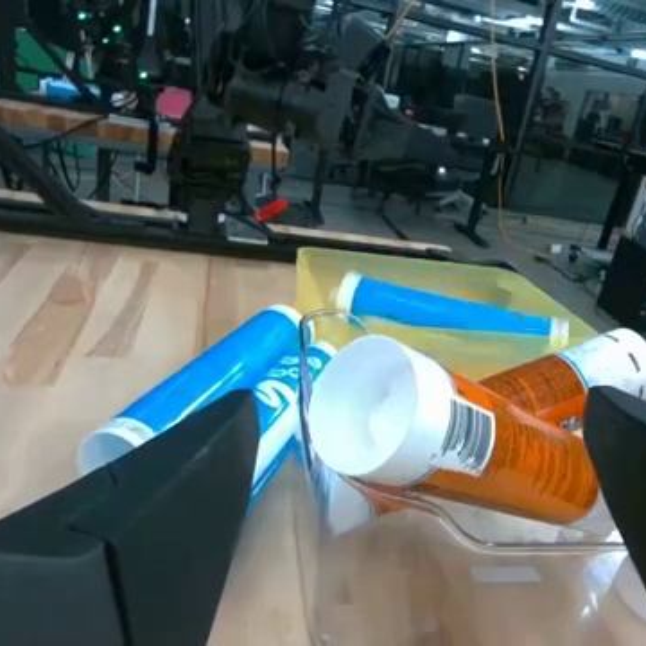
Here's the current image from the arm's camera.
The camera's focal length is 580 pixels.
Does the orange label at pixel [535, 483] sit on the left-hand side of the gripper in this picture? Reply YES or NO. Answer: NO.
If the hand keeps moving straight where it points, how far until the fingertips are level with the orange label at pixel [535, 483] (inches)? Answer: 3.7
